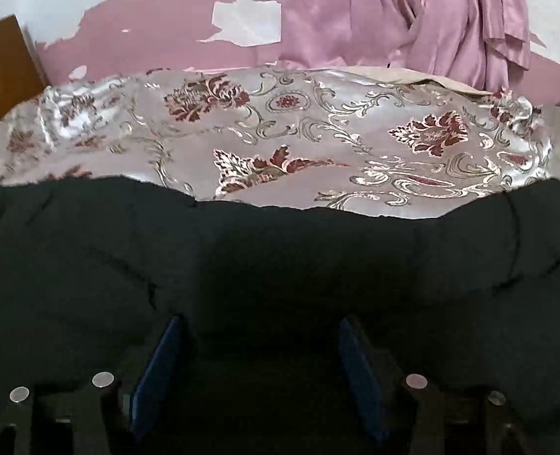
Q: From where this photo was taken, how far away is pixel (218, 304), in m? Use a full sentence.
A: From the lens, pixel (218, 304) is about 0.121 meters away.
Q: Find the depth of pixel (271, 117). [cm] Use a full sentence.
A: The distance from the camera to pixel (271, 117) is 49.0 centimeters.
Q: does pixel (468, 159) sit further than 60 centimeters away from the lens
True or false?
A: false
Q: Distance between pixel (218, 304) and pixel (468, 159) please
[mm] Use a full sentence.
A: The real-world distance between pixel (218, 304) and pixel (468, 159) is approximately 396 millimeters.
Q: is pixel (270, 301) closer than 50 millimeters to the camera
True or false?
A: false
